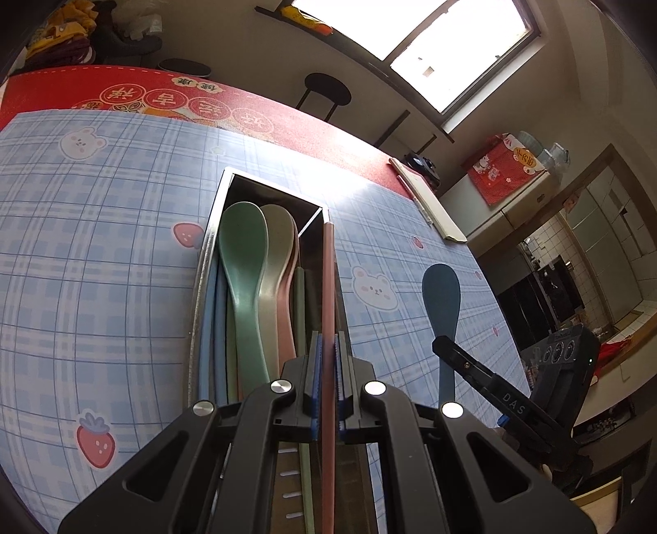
(1) i need the depth for point 296,202
Report lengths in centimetres. Just the number.
Solution: 20.7
(2) the depth at point 534,358, in centimetres? Just the number.
Solution: 223.2
(3) how far is it point 534,358 to point 357,488
Report lengths in centimetres. Just the number.
Solution: 347.4
(4) Please report how much more distance separates the camera from point 458,298 than from point 221,326. Report lengths in centimetres. Just the number.
Solution: 6.2
(5) Less than 6 cm from the camera: is that where point 357,488 is?
Solution: No.
(6) What's the distance from my viewpoint to point 226,78, in centimetres? Just the number.
Solution: 81.2
(7) In this picture, how far from the camera is point 537,350, in centimetres? Just the number.
Solution: 232.2
(8) Work out how far point 221,326 is from point 296,202. Report lengths in centimetres. Just the number.
Solution: 11.8
